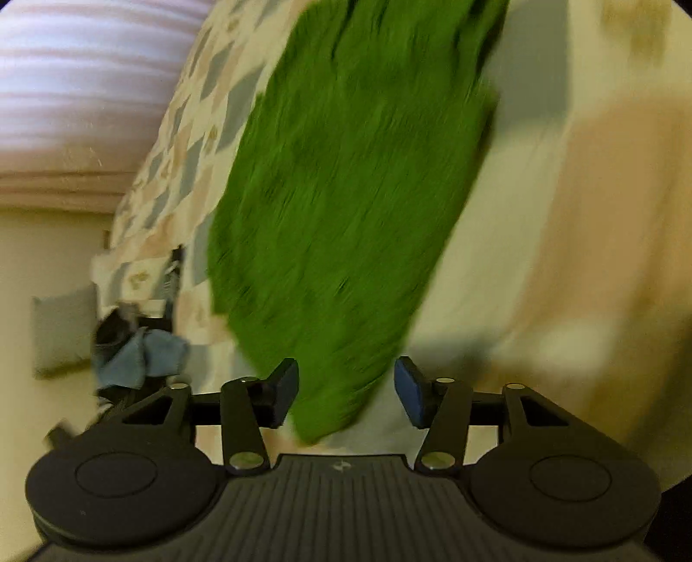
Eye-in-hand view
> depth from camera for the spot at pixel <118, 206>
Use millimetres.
1625 mm.
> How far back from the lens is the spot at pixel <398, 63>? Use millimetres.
212 mm.
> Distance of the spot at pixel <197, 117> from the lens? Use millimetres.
630 mm.
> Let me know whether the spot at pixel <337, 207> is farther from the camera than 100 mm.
Yes.
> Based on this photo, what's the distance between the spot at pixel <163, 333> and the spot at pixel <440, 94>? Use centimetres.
72.8 cm.
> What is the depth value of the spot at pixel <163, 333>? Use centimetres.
67.1 cm.
